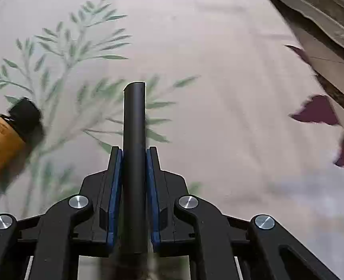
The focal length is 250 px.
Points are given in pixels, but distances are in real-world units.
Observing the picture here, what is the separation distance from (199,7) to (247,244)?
0.217 meters

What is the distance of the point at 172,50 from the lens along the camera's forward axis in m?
0.183

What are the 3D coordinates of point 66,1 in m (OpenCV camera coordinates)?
(-0.110, -0.144, 0.213)

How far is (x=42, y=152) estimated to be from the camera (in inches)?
5.26

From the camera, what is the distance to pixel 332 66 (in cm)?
114.0

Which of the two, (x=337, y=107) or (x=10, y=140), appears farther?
(x=337, y=107)

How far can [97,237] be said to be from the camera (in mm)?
71

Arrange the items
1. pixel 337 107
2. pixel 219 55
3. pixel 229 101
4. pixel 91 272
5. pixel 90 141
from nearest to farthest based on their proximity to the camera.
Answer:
pixel 91 272 → pixel 90 141 → pixel 229 101 → pixel 219 55 → pixel 337 107

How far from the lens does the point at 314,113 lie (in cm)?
16.3

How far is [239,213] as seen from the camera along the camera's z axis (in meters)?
0.128

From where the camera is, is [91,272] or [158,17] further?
[158,17]

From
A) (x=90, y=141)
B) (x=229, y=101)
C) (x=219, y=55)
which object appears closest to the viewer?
(x=90, y=141)

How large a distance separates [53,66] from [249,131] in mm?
150

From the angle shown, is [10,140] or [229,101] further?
[229,101]

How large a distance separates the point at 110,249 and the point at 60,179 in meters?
0.072

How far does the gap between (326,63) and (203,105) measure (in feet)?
4.464

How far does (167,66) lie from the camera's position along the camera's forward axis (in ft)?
0.574

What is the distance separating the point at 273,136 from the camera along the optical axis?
151 mm

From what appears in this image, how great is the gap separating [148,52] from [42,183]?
12.2 cm

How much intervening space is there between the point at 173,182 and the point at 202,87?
0.088 m

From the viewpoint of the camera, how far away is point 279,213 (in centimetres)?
12.8

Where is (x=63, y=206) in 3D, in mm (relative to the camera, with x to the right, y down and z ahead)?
(-35, 24, 76)

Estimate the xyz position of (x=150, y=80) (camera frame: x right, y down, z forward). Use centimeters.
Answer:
(-1.5, -4.1, 16.7)
